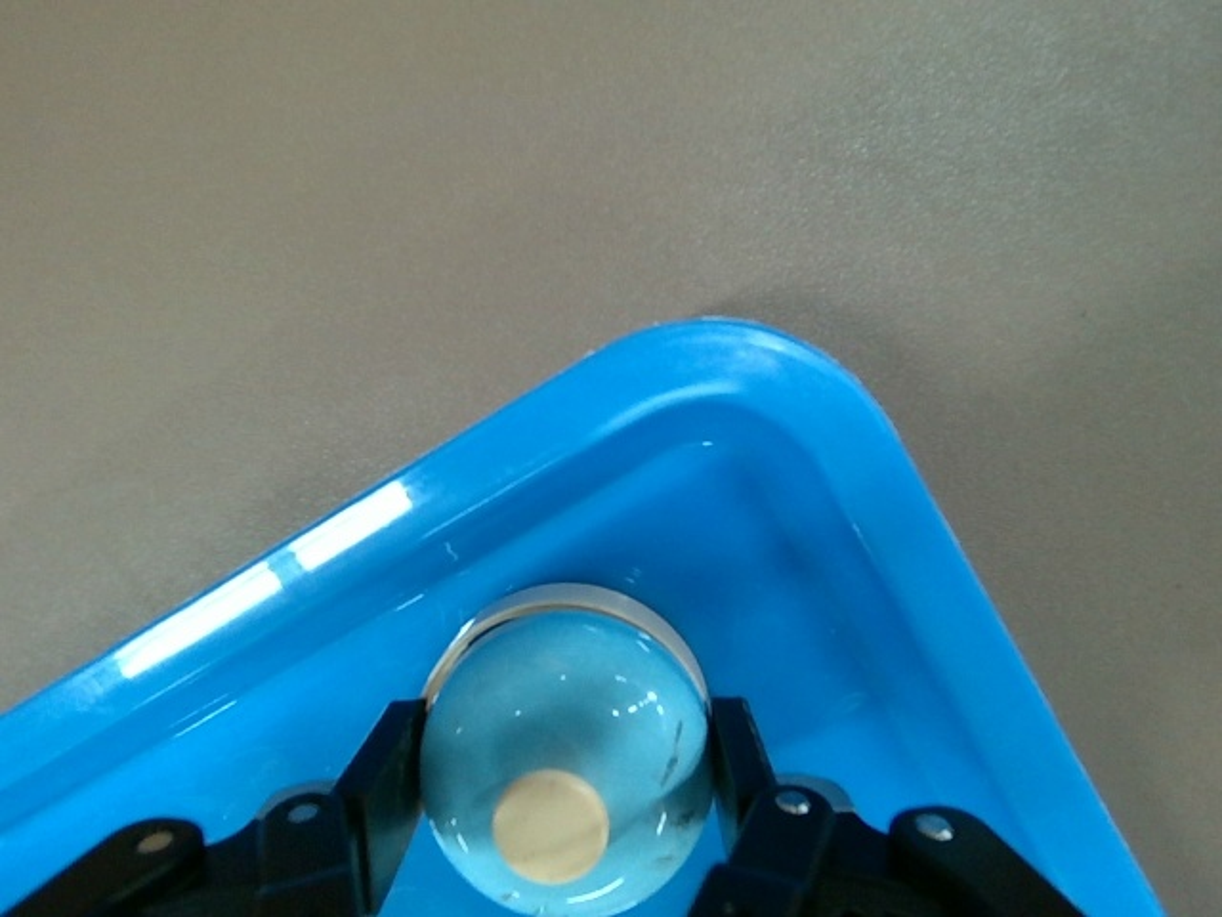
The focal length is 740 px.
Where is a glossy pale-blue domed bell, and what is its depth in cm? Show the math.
Position in the image: (560, 738)
Opposite edges: (421, 749), (707, 749)
Apparent size = 707 - 421 = 286 px
Real size ≈ 5.3 cm
Distance from the camera = focal length × real size / apparent size = 740 × 5.3 / 286 = 13.7 cm
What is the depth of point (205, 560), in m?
0.178
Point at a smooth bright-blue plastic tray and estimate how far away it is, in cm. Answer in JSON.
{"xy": [915, 591], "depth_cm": 13.1}
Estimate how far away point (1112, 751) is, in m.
0.163
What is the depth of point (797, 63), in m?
0.151
